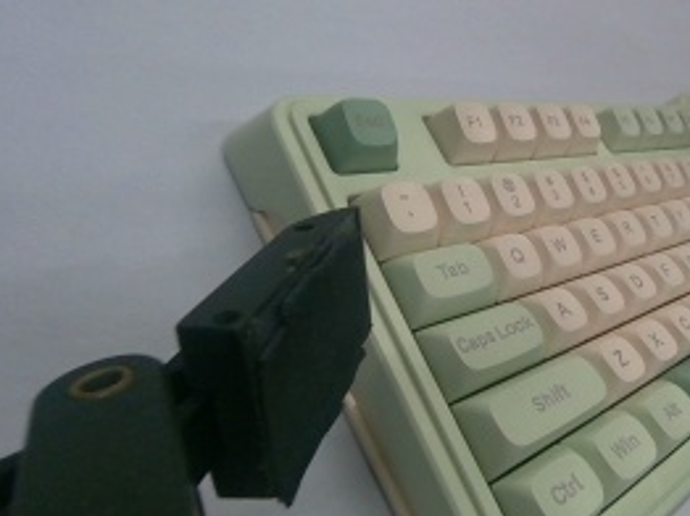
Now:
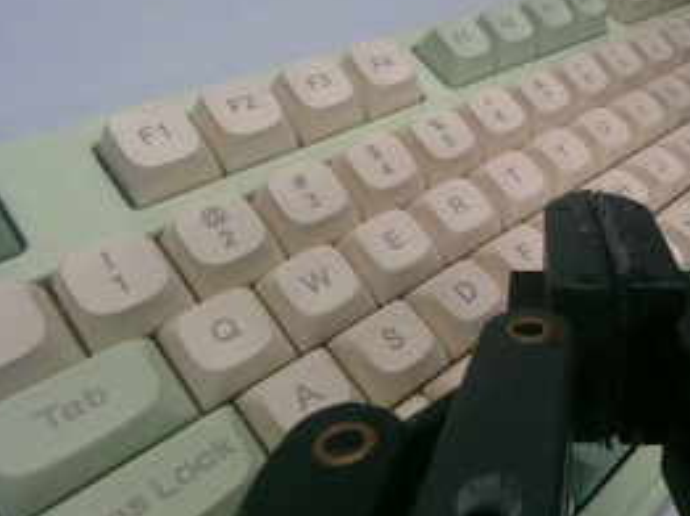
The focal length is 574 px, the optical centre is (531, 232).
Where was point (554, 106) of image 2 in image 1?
[676, 185]
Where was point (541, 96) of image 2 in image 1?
[669, 175]
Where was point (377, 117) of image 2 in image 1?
[571, 155]
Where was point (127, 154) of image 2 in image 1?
[463, 129]
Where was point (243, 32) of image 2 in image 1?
[443, 65]
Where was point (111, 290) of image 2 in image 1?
[463, 209]
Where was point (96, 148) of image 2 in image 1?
[425, 118]
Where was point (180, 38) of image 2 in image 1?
[404, 55]
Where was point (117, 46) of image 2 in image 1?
[366, 46]
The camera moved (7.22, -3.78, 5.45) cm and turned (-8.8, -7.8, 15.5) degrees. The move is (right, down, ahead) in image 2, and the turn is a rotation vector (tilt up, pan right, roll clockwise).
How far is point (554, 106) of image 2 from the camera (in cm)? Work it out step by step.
In image 1: (676, 185)
Lens distortion: small
With the camera's turn undone = (676, 185) rotated by (8.8, 7.8, -15.5) degrees = (736, 40)
Disparity in x = 736 - 554 = 182 px
Pixels from centre = 736 - 531 = 205 px
Depth = (focal length * move right - pixels from centre * move ahead) / disparity = (574 * 7.22 - 205 * 5.45) / 182 = (4144.28 - 1117.25) / 182 = 3027.03 / 182 = 16.6 cm
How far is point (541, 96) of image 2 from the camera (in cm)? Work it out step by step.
In image 1: (669, 175)
Lens distortion: small
With the camera's turn undone = (669, 175) rotated by (8.8, 7.8, -15.5) degrees = (726, 31)
Disparity in x = 726 - 541 = 185 px
Pixels from centre = 726 - 531 = 195 px
Depth = (focal length * move right - pixels from centre * move ahead) / disparity = (574 * 7.22 - 195 * 5.45) / 185 = (4144.28 - 1062.75) / 185 = 3081.53 / 185 = 16.7 cm
